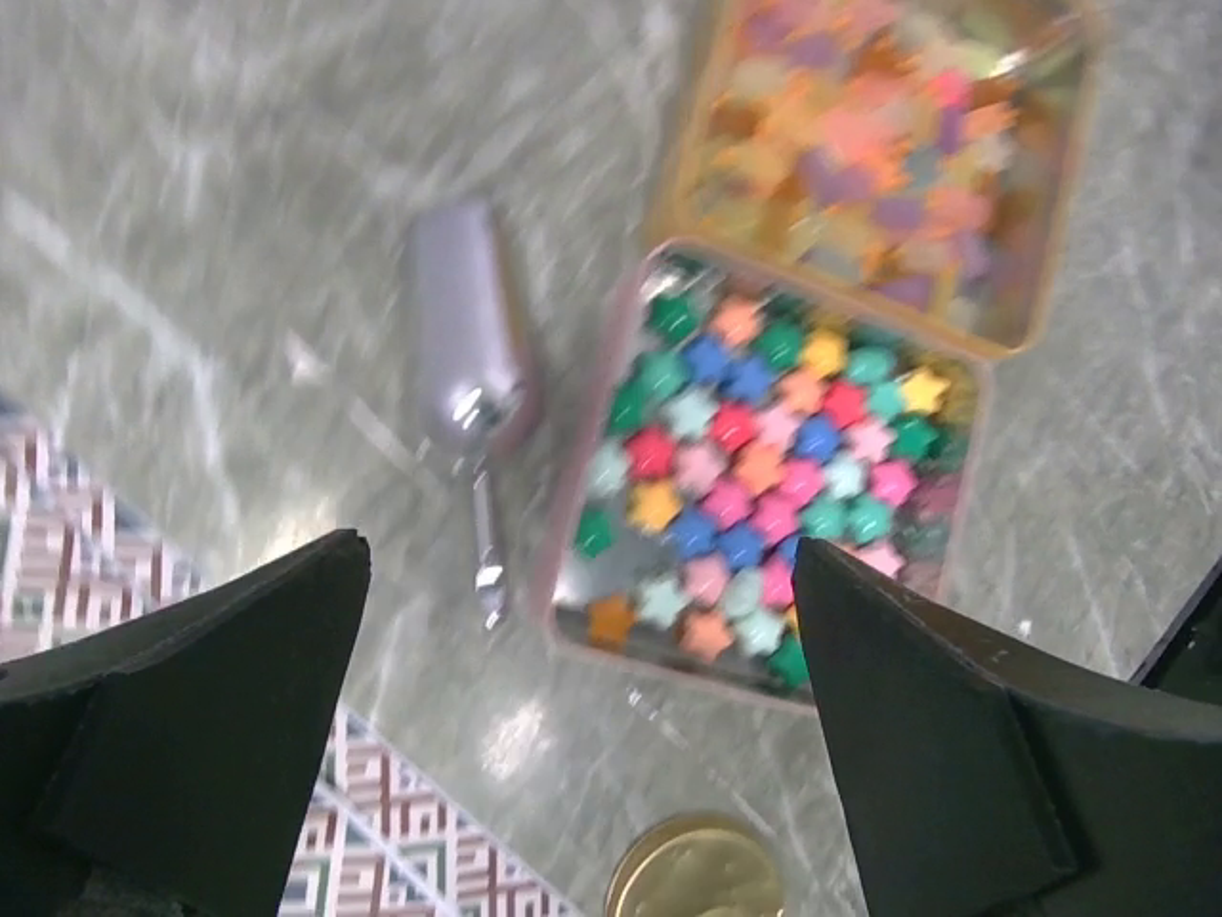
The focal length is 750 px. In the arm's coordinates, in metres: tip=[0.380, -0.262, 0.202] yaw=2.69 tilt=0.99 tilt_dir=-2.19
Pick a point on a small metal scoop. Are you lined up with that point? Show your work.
Small metal scoop: at (464, 354)
Spot straight below the gripper: (491, 536)
Error right in the picture ≈ -0.016 m
Error up in the picture ≈ 0.074 m
Picture right, in the arm's axes = (cos(yaw), sin(yaw)) = (cos(2.69), sin(2.69)) = (-0.900, 0.436)
Picture up, in the arm's axes = (-sin(yaw), cos(yaw)) = (-0.436, -0.900)
Move = error right × picture right + error up × picture up = -0.016 × (-0.900, 0.436) + 0.074 × (-0.436, -0.900) = (-0.018, -0.074) m
New position = tip + move = (0.380, -0.262) + (-0.018, -0.074) = (0.362, -0.336) m
Length of the move = √((-0.018)² + (-0.074)²) = 0.076 m
Lined up (within 0.02 m)? 0.076 ≥ 0.02, so no
